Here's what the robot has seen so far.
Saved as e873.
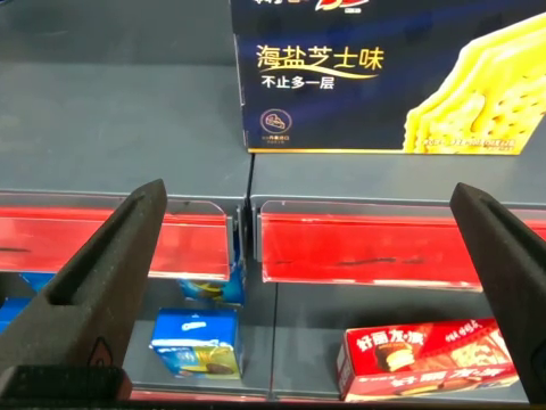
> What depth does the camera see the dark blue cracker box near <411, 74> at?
18 cm
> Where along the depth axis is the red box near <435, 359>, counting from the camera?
44 cm
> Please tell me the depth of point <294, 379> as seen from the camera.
53 cm
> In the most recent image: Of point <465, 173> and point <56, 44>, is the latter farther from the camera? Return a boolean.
true
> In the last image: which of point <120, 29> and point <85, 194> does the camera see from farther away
point <120, 29>
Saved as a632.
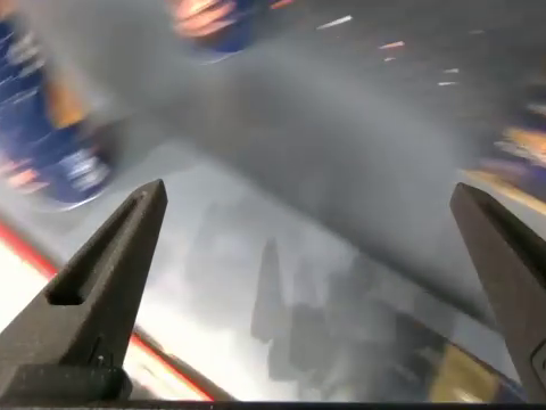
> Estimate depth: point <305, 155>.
33 cm
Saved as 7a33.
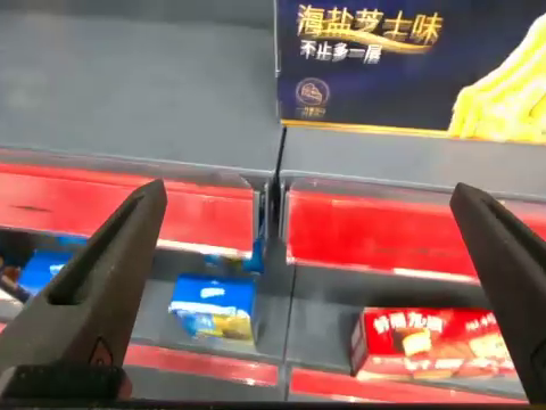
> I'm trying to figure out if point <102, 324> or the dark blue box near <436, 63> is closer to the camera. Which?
point <102, 324>
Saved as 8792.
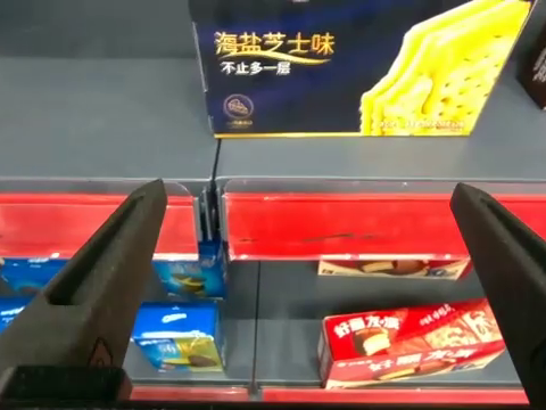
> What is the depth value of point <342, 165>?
22 cm
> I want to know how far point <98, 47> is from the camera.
31 cm
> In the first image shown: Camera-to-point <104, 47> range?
31 cm
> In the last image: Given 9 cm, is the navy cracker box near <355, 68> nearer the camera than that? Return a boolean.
false
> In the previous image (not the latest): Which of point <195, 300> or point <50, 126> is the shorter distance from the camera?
point <50, 126>
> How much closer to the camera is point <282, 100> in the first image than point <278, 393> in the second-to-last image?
31 cm
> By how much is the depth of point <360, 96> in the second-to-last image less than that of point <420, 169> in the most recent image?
3 cm
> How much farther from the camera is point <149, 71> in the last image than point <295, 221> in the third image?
10 cm
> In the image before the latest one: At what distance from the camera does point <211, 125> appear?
21 cm
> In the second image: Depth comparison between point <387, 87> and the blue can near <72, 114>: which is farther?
point <387, 87>
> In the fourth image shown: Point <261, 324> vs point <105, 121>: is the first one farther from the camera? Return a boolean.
true
